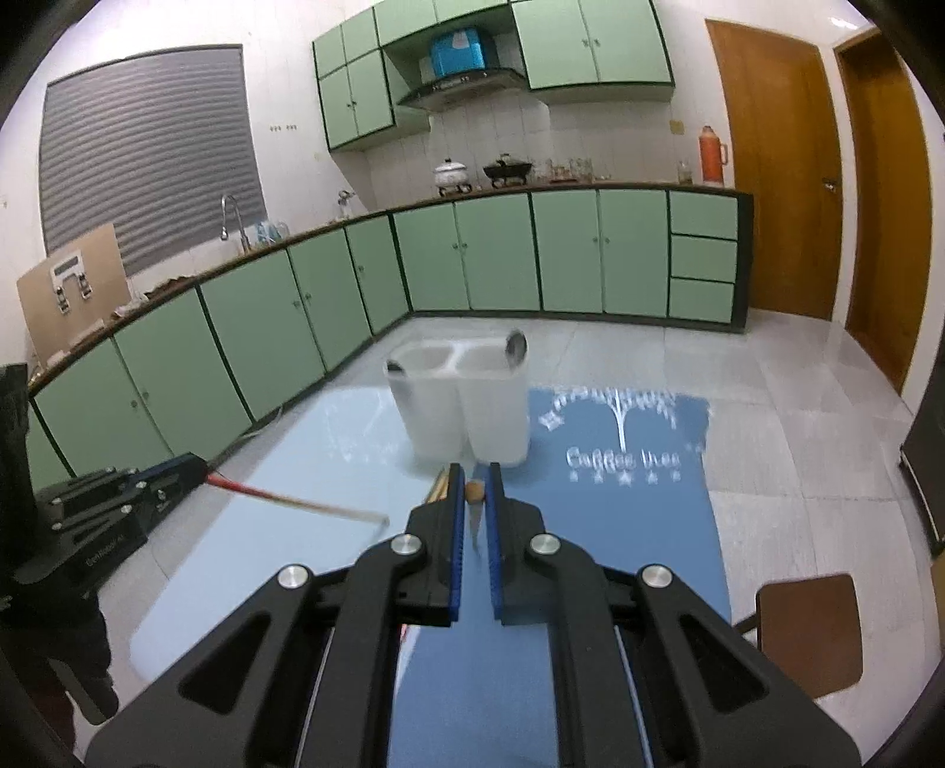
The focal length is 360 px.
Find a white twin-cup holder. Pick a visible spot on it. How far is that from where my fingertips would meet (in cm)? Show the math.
Where the fingertips would meet: pixel (477, 486), depth ≈ 12.9 cm
White twin-cup holder: pixel (460, 390), depth ≈ 36.3 cm
Ahead = object depth - fingertip depth = 36.3 - 12.9 = 23.4 cm
Right of the fingertips ≈ -1.4 cm
Down from the fingertips ≈ -3.2 cm
Distance = √(ahead² + right² + down²) = √(23.4² + (-1.4)² + (-3.2)²) = 23.7 cm
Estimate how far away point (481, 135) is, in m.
2.09
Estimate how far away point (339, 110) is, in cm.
190.4
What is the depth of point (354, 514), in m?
0.37
